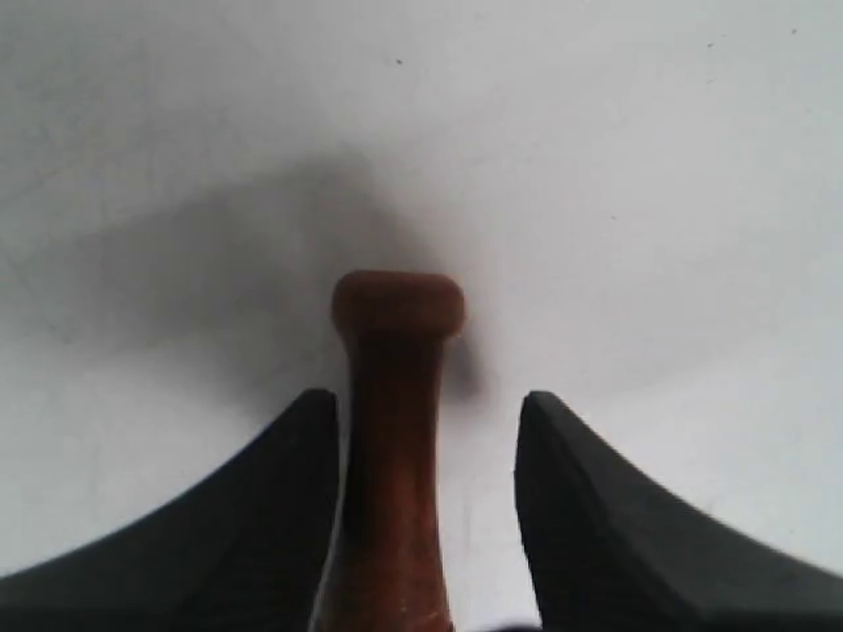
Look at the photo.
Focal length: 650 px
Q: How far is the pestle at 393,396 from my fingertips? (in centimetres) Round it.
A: 2
